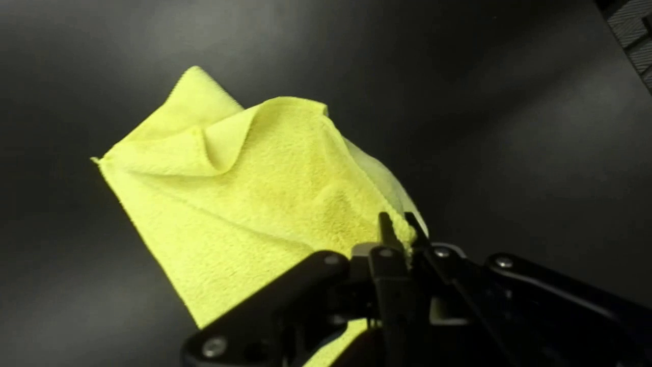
camera range to point x=162, y=128 ... 30.0 centimeters.
depth order point x=131, y=250 vs point x=339, y=274 - farther ... Point x=131, y=250.
point x=222, y=191 range from camera ... 27.8 centimeters.
lens-to-point x=583, y=219 distance ... 27.1 centimeters.
camera depth of point x=51, y=338 ... 32.6 centimeters.
point x=514, y=161 camera distance ... 28.0 centimeters.
